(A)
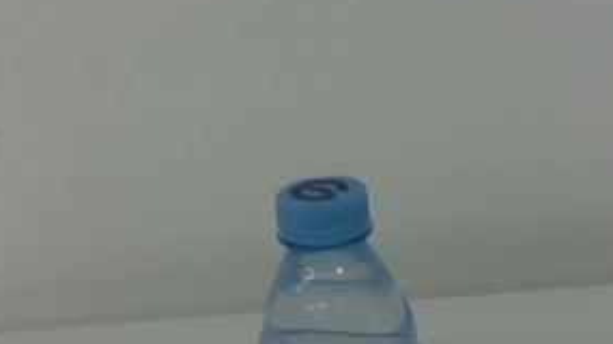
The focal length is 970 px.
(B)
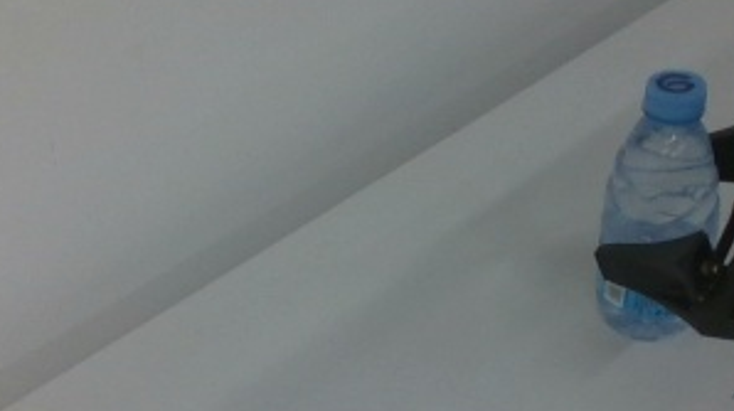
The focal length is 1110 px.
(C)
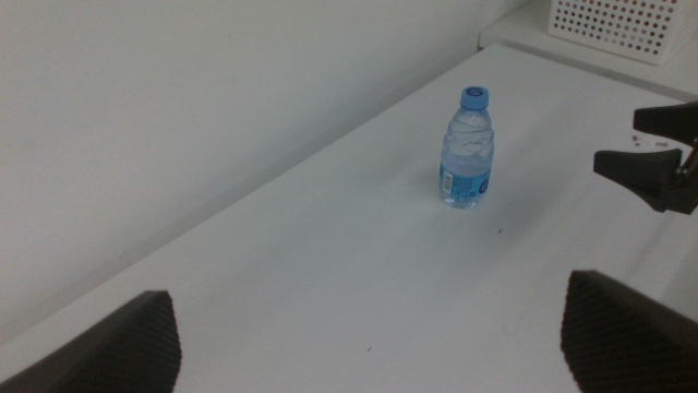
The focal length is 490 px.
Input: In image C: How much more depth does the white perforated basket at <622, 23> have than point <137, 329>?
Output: Roughly 75.5 cm farther from the camera.
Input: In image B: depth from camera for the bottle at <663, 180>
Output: The depth is 60.3 cm.
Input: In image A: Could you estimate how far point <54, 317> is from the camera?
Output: Approximately 66.0 cm.
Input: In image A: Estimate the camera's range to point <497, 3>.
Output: It's roughly 58.4 cm from the lens.
